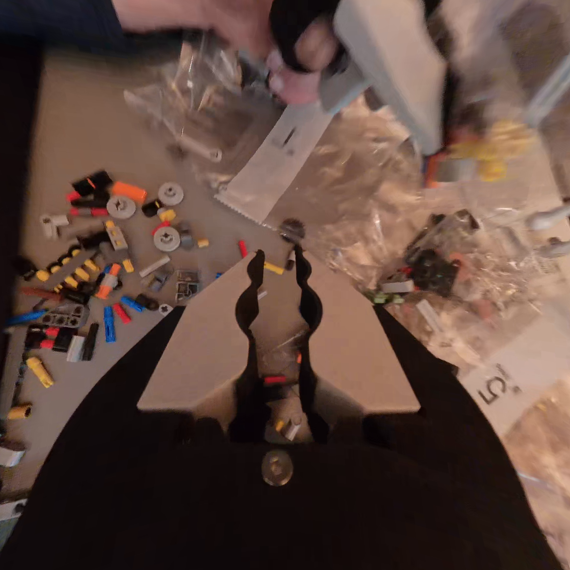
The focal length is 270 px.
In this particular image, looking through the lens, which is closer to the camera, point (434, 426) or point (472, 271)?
point (434, 426)

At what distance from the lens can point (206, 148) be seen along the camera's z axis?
0.23m

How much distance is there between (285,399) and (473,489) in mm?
154

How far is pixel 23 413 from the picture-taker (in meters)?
0.16

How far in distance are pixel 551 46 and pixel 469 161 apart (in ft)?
0.10

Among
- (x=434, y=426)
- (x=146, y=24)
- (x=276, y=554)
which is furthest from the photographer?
(x=146, y=24)

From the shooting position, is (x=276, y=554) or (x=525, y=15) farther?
(x=525, y=15)

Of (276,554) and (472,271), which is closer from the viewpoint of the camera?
(276,554)

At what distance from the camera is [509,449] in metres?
0.18

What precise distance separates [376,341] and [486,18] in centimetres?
9.5

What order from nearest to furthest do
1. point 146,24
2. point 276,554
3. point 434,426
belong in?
point 276,554 → point 434,426 → point 146,24

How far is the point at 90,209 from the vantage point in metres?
0.19

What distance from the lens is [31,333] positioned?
0.17 meters

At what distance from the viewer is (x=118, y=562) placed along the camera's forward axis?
1.56 inches

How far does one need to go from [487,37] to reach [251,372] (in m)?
0.11

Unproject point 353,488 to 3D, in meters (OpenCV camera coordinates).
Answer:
(0.012, 0.035, 0.048)

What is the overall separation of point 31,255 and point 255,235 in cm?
15.6

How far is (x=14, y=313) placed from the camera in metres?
0.17

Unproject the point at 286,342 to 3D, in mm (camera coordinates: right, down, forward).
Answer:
(1, 42, 206)

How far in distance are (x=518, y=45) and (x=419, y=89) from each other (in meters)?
0.03

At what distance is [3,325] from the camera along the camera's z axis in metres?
0.16

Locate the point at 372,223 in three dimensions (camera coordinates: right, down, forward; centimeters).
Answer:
(7.4, -5.3, 23.2)

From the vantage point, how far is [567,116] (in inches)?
2.62
